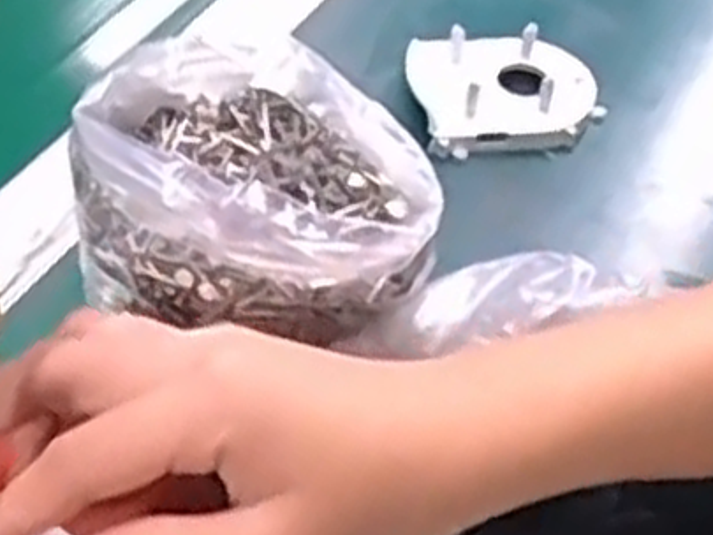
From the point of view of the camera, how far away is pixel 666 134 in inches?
22.19

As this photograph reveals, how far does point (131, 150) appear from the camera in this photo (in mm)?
373

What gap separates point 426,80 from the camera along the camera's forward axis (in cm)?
55.5

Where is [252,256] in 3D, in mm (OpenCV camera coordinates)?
(-29, -3, 369)

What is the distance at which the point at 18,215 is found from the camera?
0.52m

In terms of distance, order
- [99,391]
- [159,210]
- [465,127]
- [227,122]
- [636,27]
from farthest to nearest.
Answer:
[636,27] → [465,127] → [227,122] → [159,210] → [99,391]

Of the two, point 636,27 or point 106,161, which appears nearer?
point 106,161

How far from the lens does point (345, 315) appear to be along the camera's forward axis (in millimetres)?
404

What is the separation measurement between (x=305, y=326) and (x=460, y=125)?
0.18 metres

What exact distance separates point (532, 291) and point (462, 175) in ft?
0.42

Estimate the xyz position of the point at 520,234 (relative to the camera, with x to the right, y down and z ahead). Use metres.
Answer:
(0.066, -0.013, 0.525)

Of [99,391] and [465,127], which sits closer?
[99,391]

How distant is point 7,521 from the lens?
0.31 m

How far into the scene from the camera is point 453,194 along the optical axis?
0.53m

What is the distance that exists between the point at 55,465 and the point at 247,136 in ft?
0.51

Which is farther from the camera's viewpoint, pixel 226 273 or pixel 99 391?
pixel 226 273

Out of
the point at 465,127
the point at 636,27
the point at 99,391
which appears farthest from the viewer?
the point at 636,27

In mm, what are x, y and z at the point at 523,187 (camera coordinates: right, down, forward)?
(69, -33, 535)

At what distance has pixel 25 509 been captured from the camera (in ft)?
1.01

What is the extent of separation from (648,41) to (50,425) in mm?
370

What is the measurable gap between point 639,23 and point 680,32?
2.1 centimetres

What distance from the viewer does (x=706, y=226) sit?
0.53 meters

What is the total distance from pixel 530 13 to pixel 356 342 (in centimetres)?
26.3
